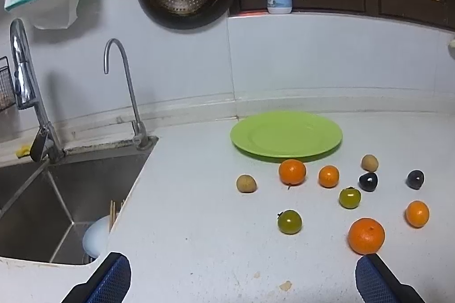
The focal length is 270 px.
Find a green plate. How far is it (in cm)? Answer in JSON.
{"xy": [279, 133], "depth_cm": 54.4}
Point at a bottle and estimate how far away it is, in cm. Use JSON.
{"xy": [279, 2], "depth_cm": 52.5}
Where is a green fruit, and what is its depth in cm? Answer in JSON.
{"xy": [289, 220], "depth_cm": 30.7}
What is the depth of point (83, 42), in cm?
53.6
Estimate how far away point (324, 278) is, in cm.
25.6
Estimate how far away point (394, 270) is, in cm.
24.9
